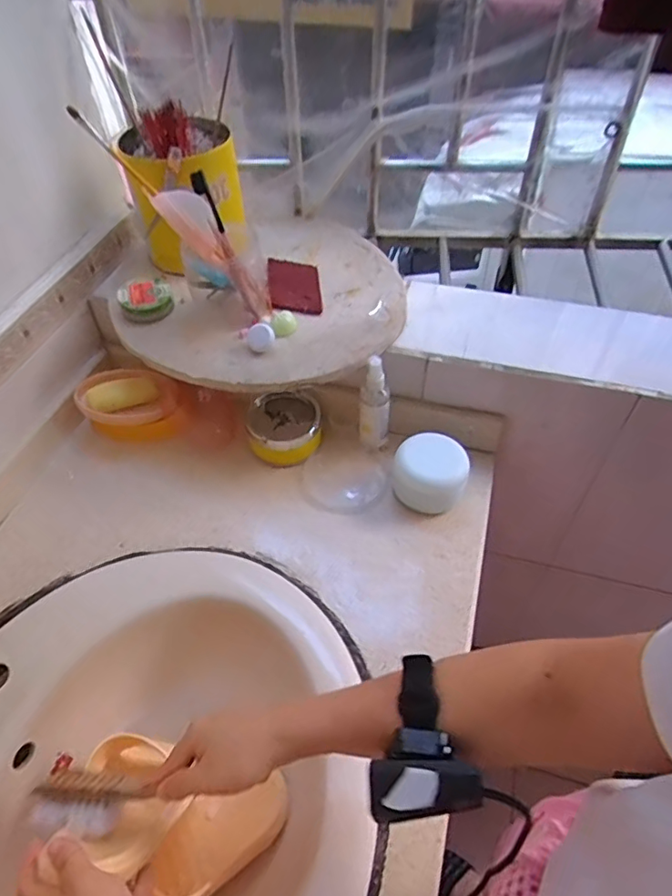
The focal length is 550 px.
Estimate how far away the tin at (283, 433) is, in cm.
74.2
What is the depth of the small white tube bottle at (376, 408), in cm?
71.0
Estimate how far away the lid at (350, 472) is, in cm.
74.7
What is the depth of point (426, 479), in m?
0.653
